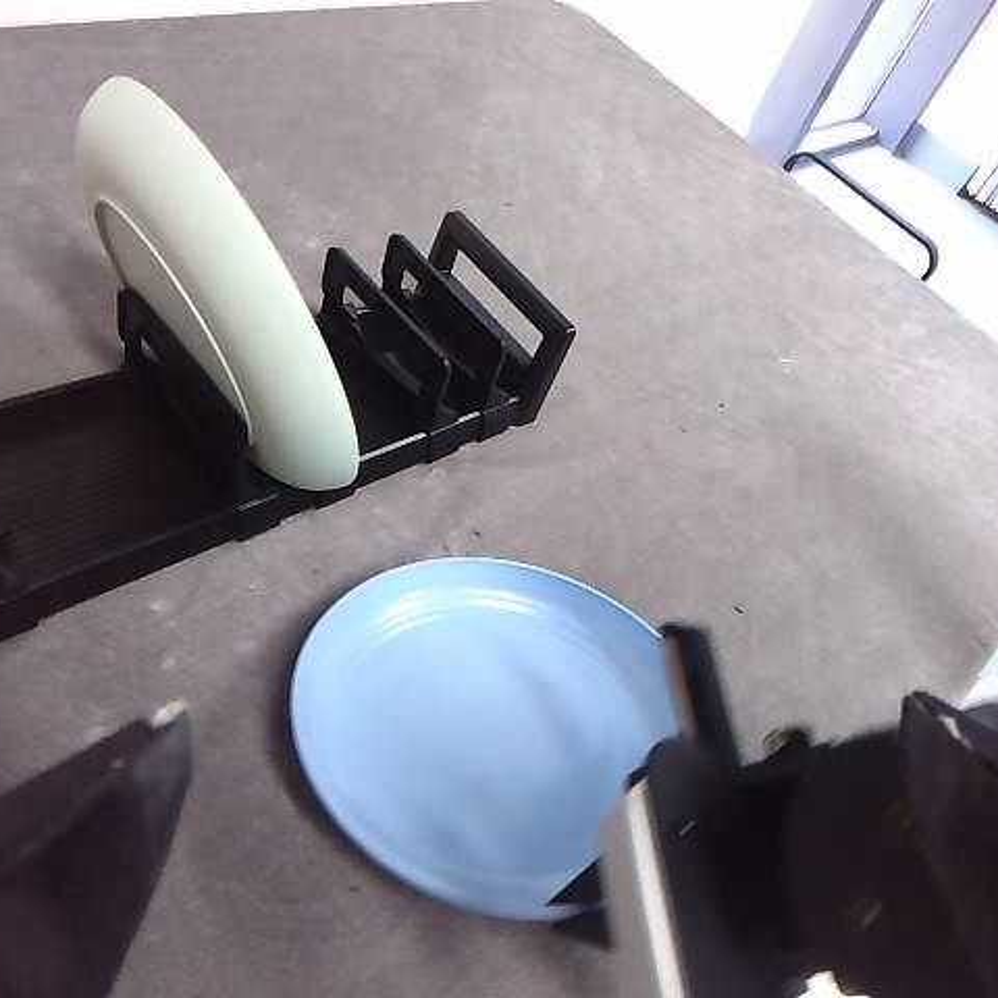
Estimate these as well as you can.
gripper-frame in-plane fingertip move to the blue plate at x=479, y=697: left: 1.4 inches and down: 7.2 inches
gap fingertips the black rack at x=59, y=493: 16.2 inches
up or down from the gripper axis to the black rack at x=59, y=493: down
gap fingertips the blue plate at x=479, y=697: 13.8 inches
